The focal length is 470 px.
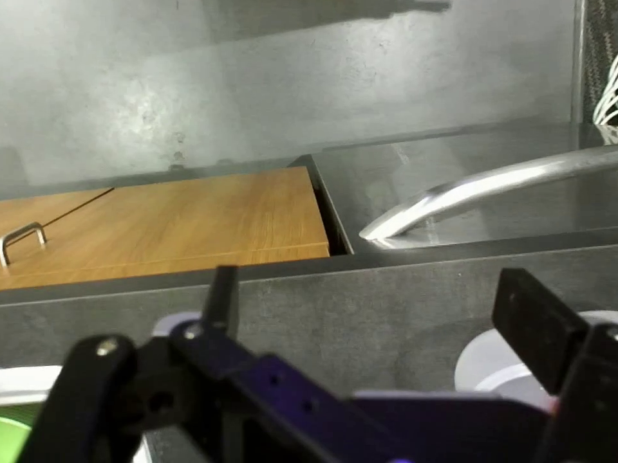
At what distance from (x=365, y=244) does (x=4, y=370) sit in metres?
0.326

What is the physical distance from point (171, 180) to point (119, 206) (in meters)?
0.363

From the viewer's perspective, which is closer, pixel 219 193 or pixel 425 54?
pixel 219 193

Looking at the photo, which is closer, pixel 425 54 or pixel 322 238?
pixel 322 238

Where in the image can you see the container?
(477, 356)

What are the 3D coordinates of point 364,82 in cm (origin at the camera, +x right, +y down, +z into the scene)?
(13.3, -36.5, 116.7)

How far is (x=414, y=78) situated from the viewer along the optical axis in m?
1.169

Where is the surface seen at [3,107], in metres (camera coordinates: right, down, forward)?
(-0.769, -0.312, 1.149)

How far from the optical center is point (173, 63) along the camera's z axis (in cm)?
113.5

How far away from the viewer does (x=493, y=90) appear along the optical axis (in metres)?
1.183

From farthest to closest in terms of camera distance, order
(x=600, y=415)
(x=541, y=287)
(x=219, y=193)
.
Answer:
(x=219, y=193) > (x=541, y=287) > (x=600, y=415)

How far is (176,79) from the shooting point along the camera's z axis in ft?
3.760

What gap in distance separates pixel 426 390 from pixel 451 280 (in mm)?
98

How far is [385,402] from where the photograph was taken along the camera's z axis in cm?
9.4

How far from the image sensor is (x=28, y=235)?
66.9 centimetres

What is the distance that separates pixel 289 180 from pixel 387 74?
0.429m

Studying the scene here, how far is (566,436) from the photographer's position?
0.076 meters

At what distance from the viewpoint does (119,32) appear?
1.109 meters
